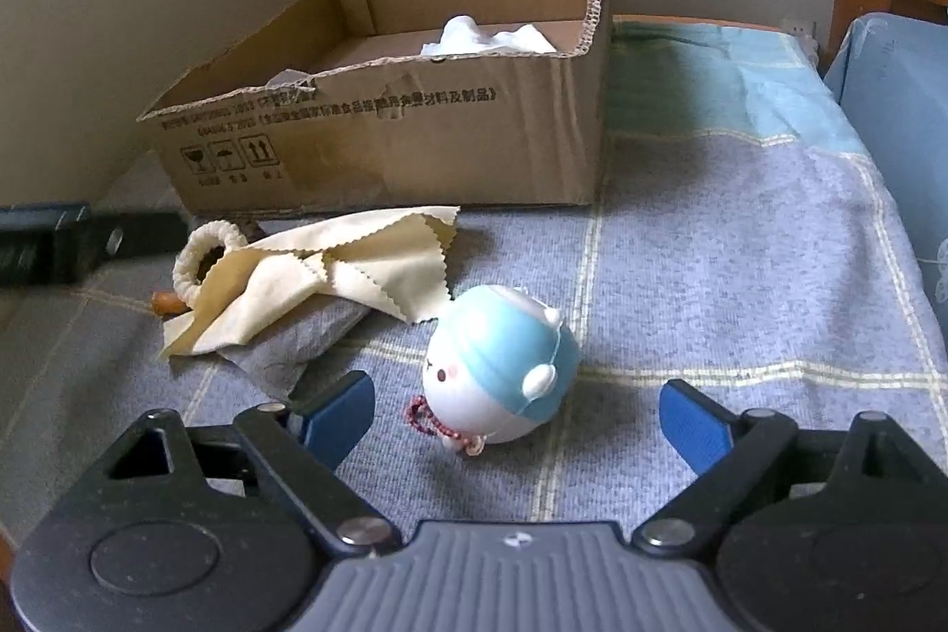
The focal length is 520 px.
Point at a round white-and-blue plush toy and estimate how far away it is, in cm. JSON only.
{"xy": [499, 366], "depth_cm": 12.7}
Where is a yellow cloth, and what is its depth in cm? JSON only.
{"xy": [314, 272], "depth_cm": 19.8}
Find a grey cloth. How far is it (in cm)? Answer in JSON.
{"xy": [293, 349], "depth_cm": 18.2}
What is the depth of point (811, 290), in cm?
18.4
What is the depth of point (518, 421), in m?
0.135
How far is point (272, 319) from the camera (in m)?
0.187
